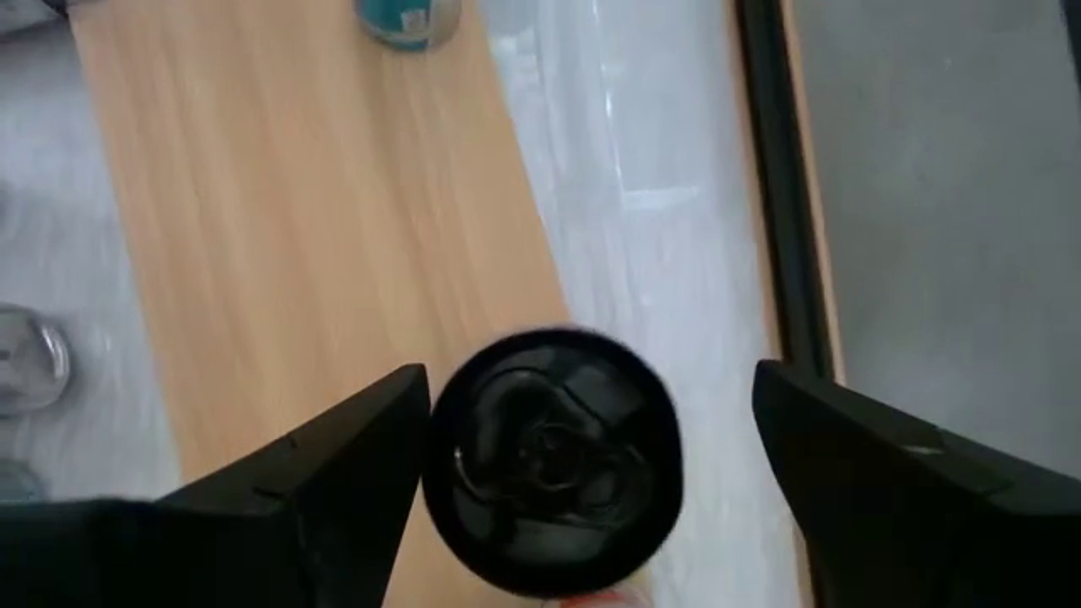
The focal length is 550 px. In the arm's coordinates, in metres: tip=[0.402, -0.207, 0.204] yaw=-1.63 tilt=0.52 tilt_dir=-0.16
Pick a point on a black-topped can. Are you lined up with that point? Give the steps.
Black-topped can: at (551, 460)
Going straight down, the gripper lands at: (533, 395)
Gap right in the image ~ -0.007 m (as if seen from straight overhead; perspective puts the point's pixel right of the landing spot)
Gap up in the image ~ -0.011 m
Image right, in the arm's axes = (cos(yaw), sin(yaw)) = (cos(-1.63), sin(-1.63)) = (-0.059, -0.998)
Image up, in the arm's axes = (-sin(yaw), cos(yaw)) = (0.998, -0.059)
Move = gap right * image right + gap up * image up = -0.007 * (-0.059, -0.998) + (-0.011) * (0.998, -0.059) = (-0.011, 0.008) m
New position = tip + move = (0.402, -0.207) + (-0.011, 0.008) = (0.391, -0.199) m
Distance to move = sqrt((-0.011)**2 + 0.008**2) = 0.014 m
Lined up (within 0.02 m)? 0.014 < 0.02, so yes
